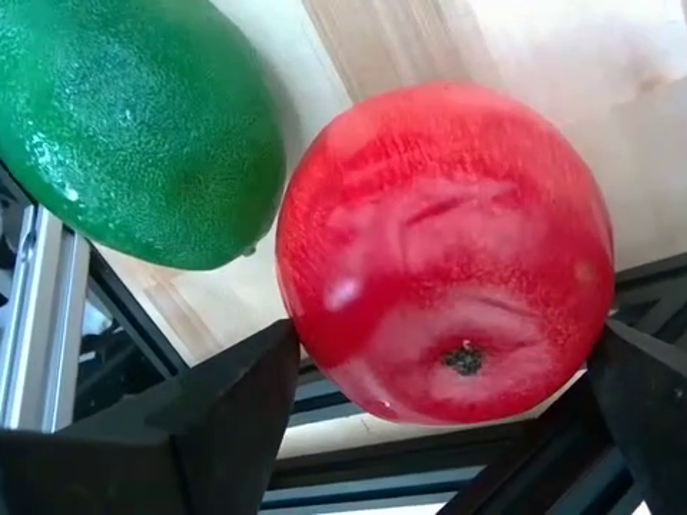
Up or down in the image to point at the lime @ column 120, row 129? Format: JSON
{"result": "up"}
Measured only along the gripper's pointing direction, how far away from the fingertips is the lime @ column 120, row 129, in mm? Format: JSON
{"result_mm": 7}
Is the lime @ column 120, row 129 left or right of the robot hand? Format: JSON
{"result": "left"}
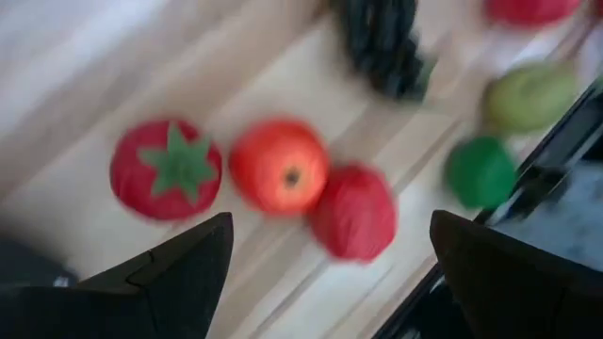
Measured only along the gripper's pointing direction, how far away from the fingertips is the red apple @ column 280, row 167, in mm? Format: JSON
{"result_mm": 97}
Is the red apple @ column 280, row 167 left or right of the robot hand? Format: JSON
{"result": "left"}
